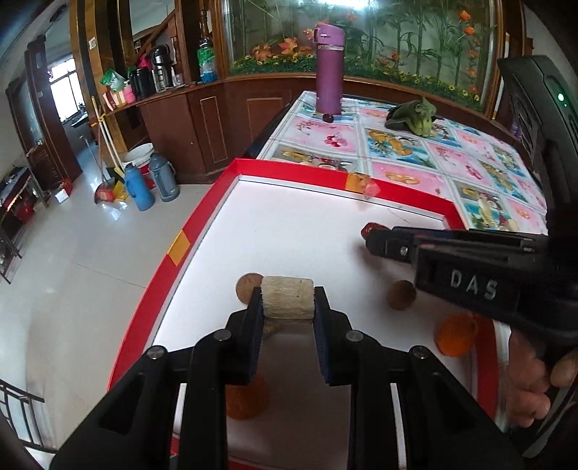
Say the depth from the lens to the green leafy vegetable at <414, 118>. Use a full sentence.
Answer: The estimated depth of the green leafy vegetable at <414, 118> from the camera is 36.3 centimetres.
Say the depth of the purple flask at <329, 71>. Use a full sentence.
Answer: The estimated depth of the purple flask at <329, 71> from the camera is 37.2 centimetres.
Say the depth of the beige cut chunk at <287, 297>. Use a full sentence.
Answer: The estimated depth of the beige cut chunk at <287, 297> from the camera is 10.2 centimetres.
